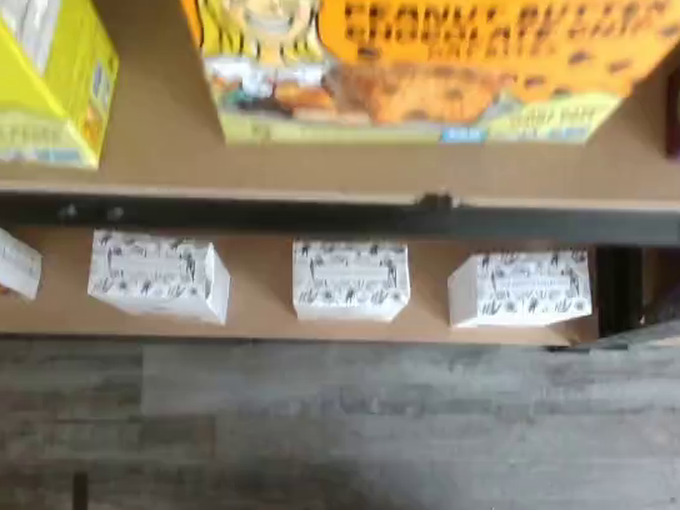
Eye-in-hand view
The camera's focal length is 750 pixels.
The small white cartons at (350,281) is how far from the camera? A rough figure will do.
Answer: about 791 millimeters
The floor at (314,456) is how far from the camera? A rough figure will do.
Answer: about 997 millimeters
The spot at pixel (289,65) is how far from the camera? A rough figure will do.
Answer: about 251 millimeters
